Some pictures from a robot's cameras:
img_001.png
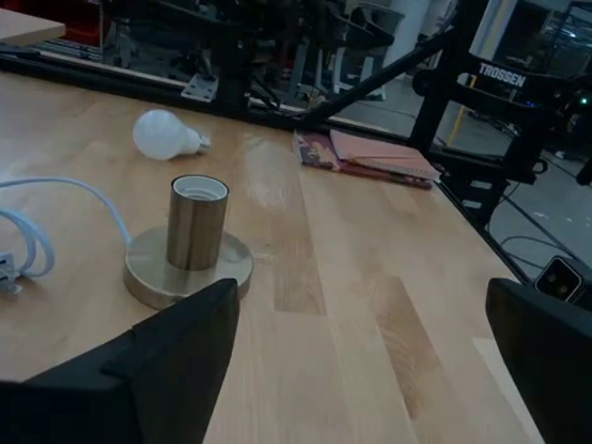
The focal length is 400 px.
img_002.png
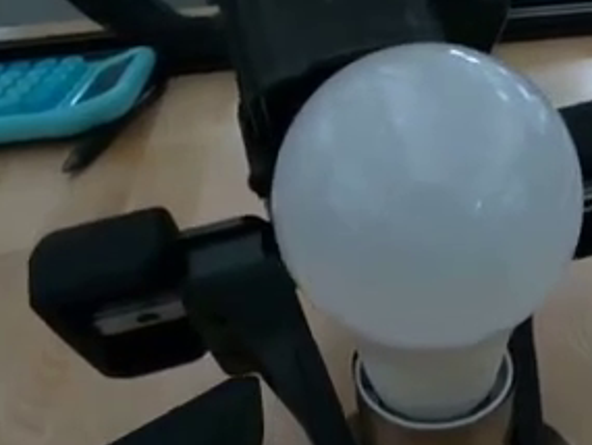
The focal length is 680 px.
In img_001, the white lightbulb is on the left.
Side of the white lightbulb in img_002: right.
